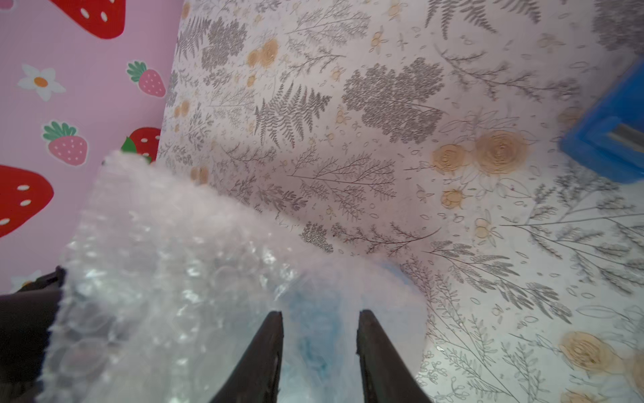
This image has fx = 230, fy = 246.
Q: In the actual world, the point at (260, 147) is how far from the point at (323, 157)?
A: 13.2 centimeters
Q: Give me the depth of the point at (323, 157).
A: 32.0 centimeters
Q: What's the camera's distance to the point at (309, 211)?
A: 32.8 centimeters
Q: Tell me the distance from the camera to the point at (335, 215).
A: 30.5 centimeters
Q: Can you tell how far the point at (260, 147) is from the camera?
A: 39.2 centimeters
